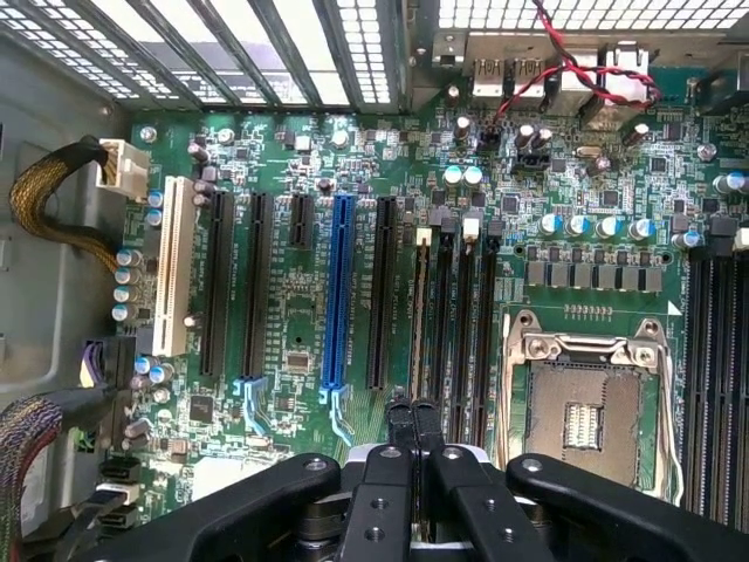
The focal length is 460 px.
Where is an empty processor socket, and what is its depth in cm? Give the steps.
Location: (585, 410)
Opposite edges: (529, 420), (637, 427)
Apparent size = √((637 − 529)² + (427 − 420)²) = 108 px
Real size ≈ 4.8 cm
Distance = focal length × real size ÷ apparent size = 460 × 4.8 ÷ 108 = 20.4 cm
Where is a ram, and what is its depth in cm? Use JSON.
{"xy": [420, 317], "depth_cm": 21.5}
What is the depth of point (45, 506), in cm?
21.0
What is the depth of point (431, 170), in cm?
22.3
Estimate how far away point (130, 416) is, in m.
0.231
